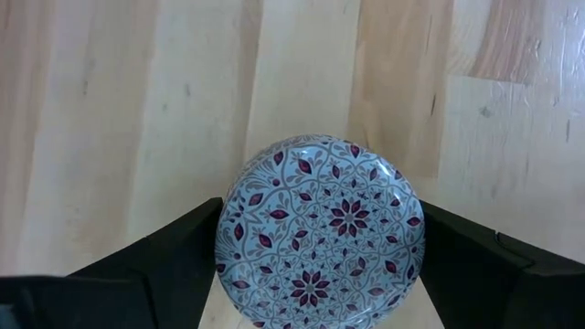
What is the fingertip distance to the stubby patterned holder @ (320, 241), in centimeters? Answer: 2.5 cm
